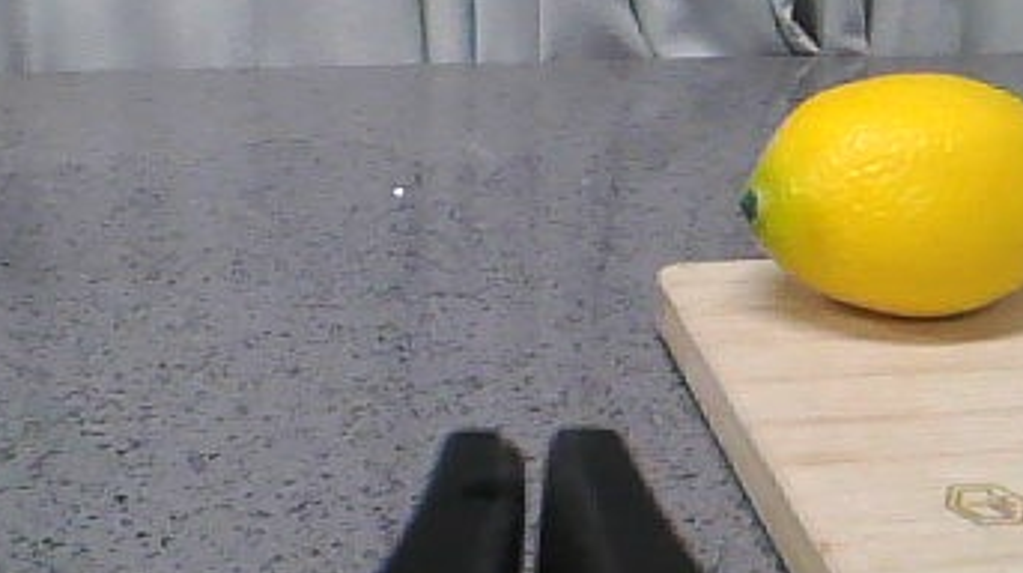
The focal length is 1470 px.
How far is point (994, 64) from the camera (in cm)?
76.3
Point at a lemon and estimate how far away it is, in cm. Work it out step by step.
Pixel: (914, 192)
Opposite edges: (909, 73), (909, 317)
Apparent span = 317 - 73 = 244 px
Real span ≈ 6.4 cm
Depth = focal length · real span / apparent span = 1470 · 6.4 / 244 = 38.6 cm
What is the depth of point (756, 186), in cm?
38.6
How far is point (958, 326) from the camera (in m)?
0.393
